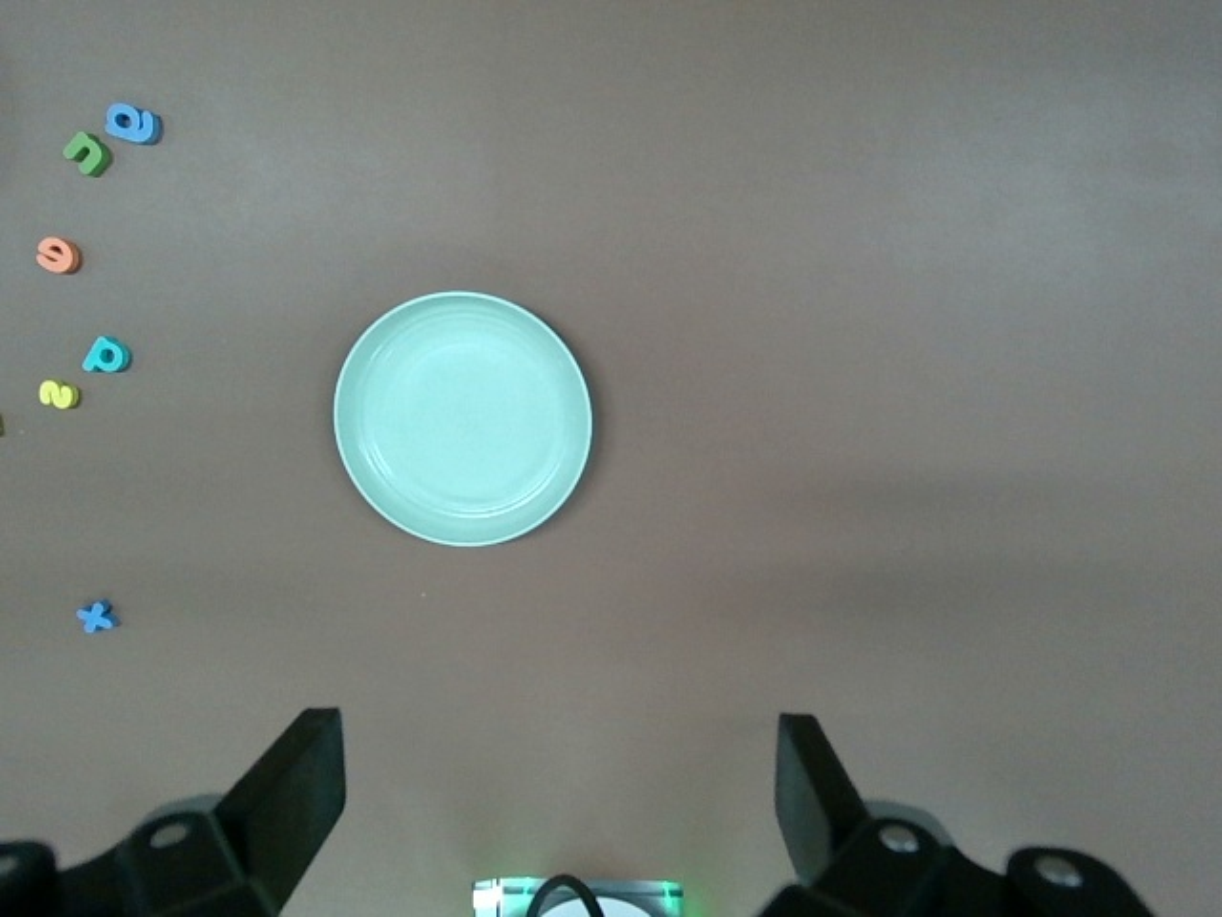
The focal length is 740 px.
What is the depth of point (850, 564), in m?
0.627
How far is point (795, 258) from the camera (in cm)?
57.1
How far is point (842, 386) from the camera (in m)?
0.594
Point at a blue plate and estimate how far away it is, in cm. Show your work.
Location: (464, 419)
Opposite edges: (335, 419), (590, 419)
Size in the image = 590 - 335 = 255 px
Real size ≈ 19.9 cm
Depth = focal length * real size / size in the image = 740 * 19.9 / 255 = 57.7 cm
